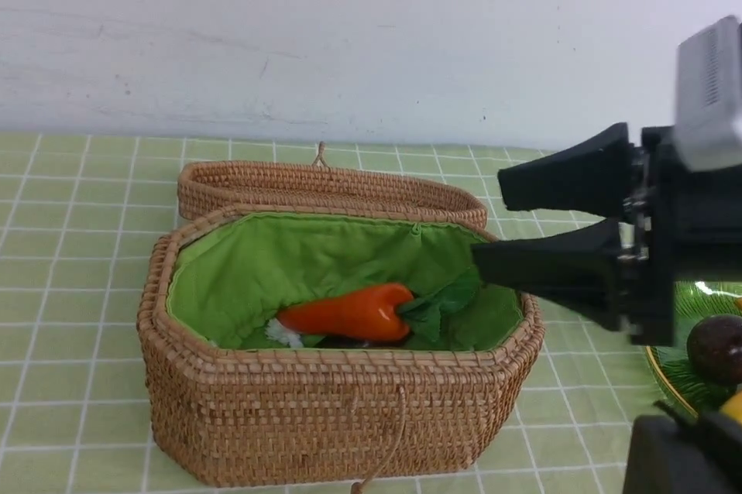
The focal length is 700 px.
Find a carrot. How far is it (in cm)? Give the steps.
Location: (349, 312)
Endpoints: (278, 312), (397, 312)
Size in the image = 397 - 278 = 119 px
Physical size ~ 9.5 cm
Distance from the camera = focal length * physical size / size in the image = 700 * 9.5 / 119 = 55.9 cm
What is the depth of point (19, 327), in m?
0.545
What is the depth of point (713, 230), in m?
0.309
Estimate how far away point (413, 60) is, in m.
0.770
